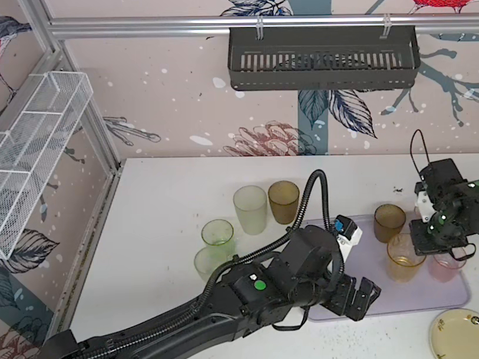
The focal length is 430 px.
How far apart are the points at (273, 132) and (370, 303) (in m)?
0.651
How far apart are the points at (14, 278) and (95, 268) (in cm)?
18.4
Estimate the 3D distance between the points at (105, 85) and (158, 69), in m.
0.145
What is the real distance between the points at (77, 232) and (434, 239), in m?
0.898
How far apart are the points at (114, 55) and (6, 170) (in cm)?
37.9
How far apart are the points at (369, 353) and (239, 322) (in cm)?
45.7
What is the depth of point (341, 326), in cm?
91.0
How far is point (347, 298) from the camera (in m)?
0.657
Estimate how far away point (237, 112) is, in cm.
114.0
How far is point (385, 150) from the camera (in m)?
1.248
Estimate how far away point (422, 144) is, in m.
0.761
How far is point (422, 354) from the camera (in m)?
0.879
